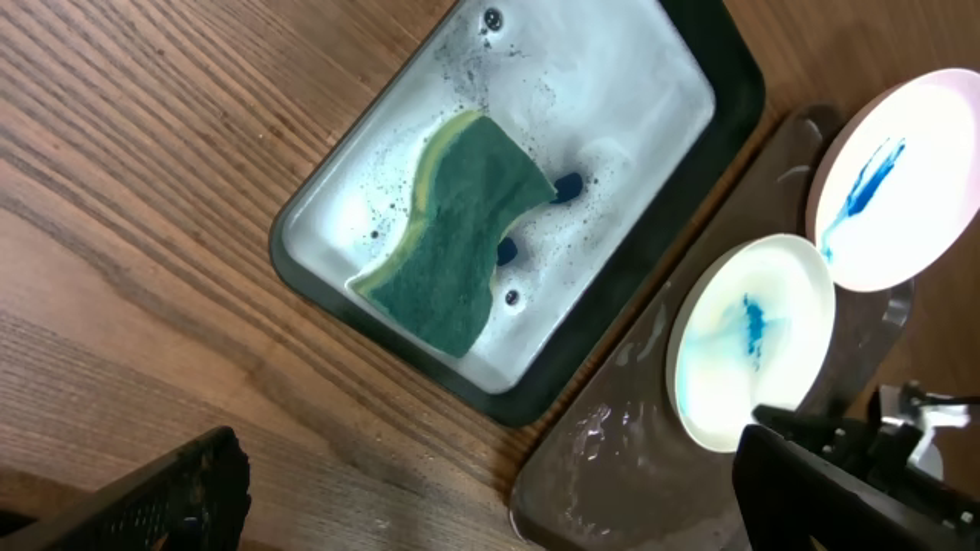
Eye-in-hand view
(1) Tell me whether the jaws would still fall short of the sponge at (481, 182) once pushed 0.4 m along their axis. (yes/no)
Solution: no
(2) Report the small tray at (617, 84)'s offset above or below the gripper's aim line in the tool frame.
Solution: up by 0.044 m
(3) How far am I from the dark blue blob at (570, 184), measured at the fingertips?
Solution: 0.235 m
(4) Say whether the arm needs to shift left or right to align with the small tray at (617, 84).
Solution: right
